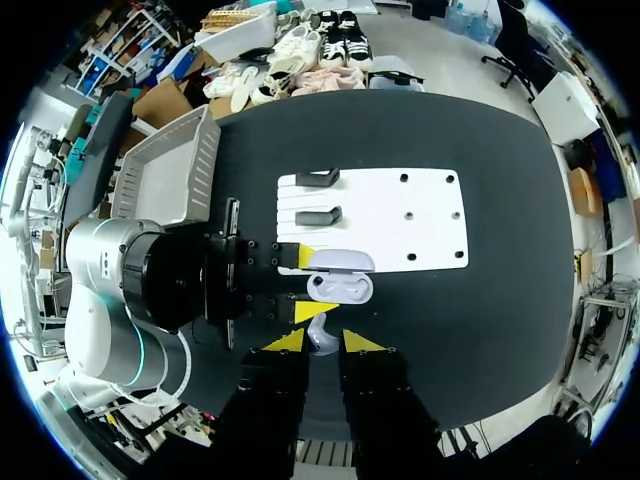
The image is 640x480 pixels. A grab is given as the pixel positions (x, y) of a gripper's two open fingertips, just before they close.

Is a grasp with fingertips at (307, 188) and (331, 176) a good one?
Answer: No

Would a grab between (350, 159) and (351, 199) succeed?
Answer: No

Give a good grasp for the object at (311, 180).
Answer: [[318, 170], [320, 194]]

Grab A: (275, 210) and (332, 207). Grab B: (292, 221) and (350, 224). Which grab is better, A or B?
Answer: B

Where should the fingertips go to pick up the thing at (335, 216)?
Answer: [[316, 205], [328, 236]]

